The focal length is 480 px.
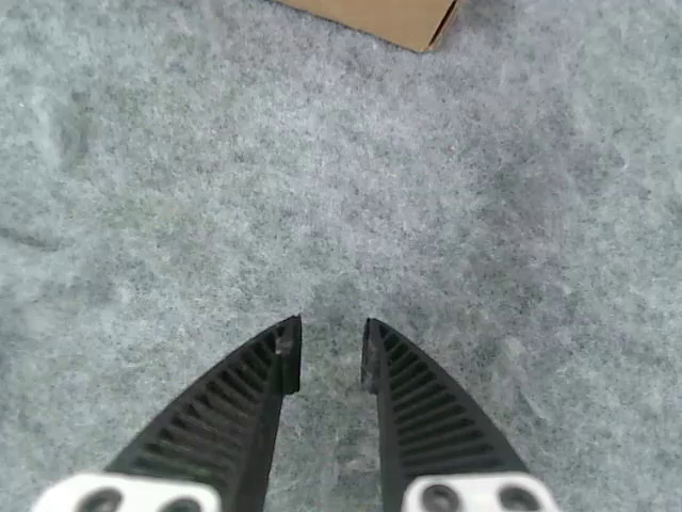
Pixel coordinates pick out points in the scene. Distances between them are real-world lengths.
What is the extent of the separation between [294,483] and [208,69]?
0.421 ft

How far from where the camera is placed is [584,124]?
168 millimetres

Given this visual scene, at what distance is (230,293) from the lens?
144mm

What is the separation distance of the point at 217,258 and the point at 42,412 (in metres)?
0.06

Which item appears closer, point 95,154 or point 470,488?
point 470,488

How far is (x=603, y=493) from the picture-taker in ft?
0.50

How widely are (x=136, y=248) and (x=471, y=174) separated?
10.7cm

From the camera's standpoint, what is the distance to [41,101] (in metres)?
0.14

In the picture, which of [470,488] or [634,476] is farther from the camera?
[634,476]

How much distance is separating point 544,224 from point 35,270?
156mm

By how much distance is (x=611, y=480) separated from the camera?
0.15 metres

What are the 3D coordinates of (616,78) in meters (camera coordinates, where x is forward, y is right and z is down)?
(0.172, 0.095, -0.064)

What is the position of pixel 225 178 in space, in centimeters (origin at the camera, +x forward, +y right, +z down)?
(14.9, -3.9, -2.4)

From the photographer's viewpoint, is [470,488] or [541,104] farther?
[541,104]

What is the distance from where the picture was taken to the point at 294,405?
142 mm

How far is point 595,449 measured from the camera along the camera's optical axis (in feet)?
0.50

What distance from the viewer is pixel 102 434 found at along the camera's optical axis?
0.438ft

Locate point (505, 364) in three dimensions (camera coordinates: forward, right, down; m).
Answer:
(0.153, 0.049, 0.034)

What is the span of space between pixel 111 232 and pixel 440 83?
11.5 cm

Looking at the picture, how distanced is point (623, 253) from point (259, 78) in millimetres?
135

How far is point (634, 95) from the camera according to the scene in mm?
172
